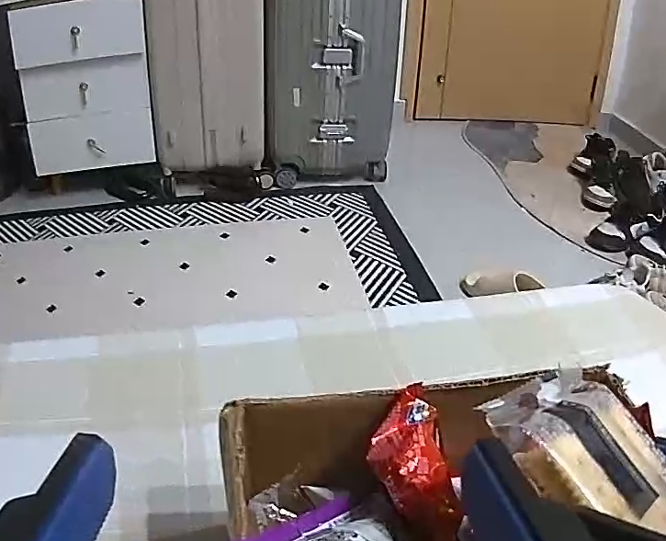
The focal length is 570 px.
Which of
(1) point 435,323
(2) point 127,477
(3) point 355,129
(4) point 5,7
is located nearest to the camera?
(2) point 127,477

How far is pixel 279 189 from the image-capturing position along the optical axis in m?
1.726

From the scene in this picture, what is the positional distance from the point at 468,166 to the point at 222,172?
32.71 inches

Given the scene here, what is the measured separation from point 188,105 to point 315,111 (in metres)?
0.363

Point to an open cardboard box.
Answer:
(305, 420)

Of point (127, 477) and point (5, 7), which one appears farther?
point (5, 7)

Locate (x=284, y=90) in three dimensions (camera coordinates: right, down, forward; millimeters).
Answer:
(-133, -510, 1536)

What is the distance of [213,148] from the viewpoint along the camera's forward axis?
5.258ft

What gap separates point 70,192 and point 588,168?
1729 mm

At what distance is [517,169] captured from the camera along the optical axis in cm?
187.3

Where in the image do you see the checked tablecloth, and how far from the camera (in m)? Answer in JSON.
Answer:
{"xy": [84, 378], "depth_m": 0.389}

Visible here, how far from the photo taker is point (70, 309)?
1240 mm

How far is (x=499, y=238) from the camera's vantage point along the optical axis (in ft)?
5.098

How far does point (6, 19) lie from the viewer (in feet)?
3.973

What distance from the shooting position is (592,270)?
143.1 centimetres

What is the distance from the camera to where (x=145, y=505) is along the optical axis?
1.009 feet

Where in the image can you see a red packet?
[415, 466]

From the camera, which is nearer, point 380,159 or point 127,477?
point 127,477

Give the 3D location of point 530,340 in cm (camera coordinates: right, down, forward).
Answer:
(17.5, 6.0, 47.4)

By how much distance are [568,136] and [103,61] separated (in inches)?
70.72
